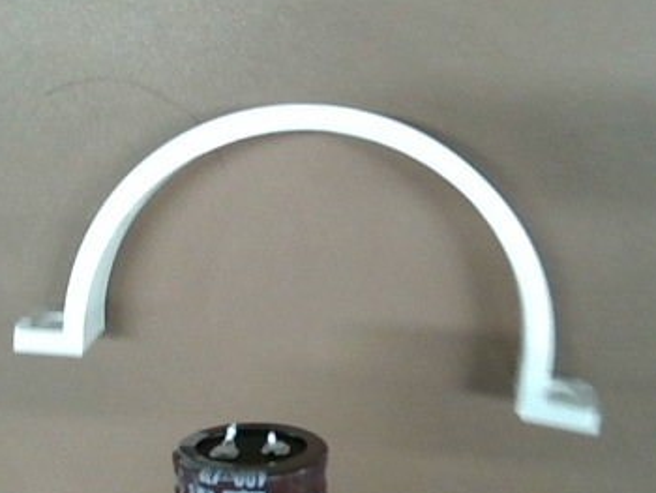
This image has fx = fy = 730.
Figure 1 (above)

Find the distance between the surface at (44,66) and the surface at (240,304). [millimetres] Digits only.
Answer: 104
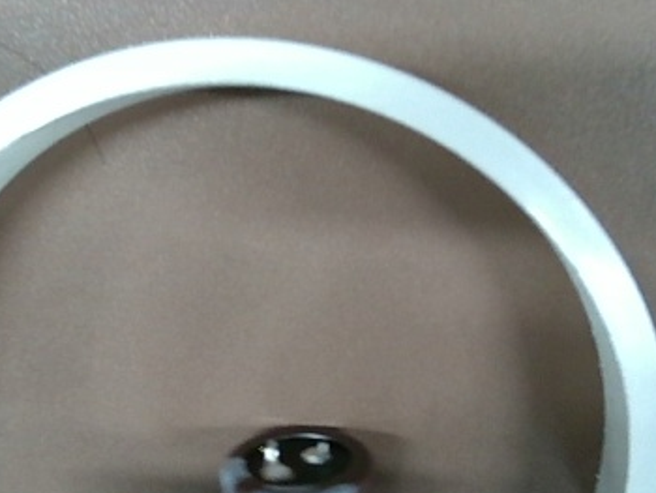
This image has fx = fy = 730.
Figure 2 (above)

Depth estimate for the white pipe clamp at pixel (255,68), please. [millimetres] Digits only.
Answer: 120
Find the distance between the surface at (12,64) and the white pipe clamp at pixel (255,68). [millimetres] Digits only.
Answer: 56
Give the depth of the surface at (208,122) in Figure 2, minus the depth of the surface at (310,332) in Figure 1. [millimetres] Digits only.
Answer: -116
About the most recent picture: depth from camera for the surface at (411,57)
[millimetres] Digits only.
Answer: 139
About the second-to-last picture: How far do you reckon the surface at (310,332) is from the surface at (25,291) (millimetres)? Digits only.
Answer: 107
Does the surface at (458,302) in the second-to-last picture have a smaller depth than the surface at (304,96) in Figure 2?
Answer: no
